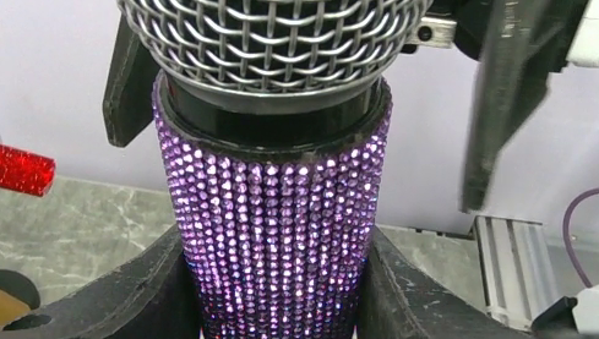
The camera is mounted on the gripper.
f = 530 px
Question: Give me the range from the camera to the point at (410, 114).
Answer: 664 millimetres

Question: What depth would a depth sensor at the camera report for the point at (543, 141)?
Answer: 664 millimetres

Question: depth from camera for the point at (213, 92)
Answer: 75 millimetres

Question: Which is further into the scene, the point at (211, 222) or the point at (564, 214)?
Answer: the point at (564, 214)

